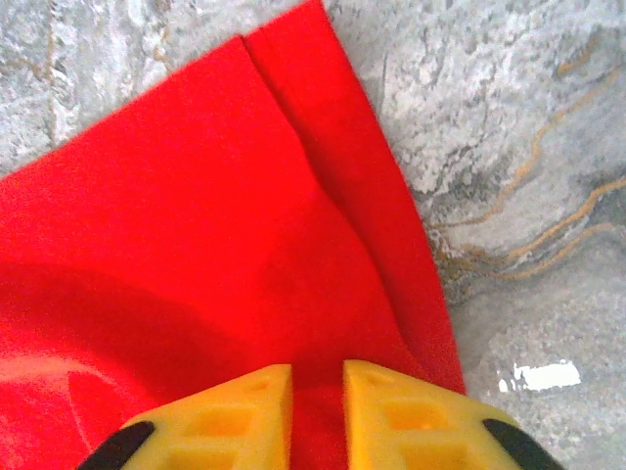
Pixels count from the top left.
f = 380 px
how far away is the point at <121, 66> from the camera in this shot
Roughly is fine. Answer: approx. 10 centimetres
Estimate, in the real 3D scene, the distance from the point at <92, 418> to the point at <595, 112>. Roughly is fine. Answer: approx. 15 centimetres
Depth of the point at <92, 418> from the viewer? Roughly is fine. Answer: approx. 11 centimetres
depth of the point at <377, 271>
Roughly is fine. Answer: approx. 9 centimetres
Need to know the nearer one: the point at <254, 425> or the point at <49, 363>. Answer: the point at <254, 425>
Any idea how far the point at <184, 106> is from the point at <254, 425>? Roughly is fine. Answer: approx. 7 centimetres
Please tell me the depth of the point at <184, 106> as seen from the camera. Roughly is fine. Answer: approx. 9 centimetres
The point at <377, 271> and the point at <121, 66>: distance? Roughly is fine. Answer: approx. 9 centimetres
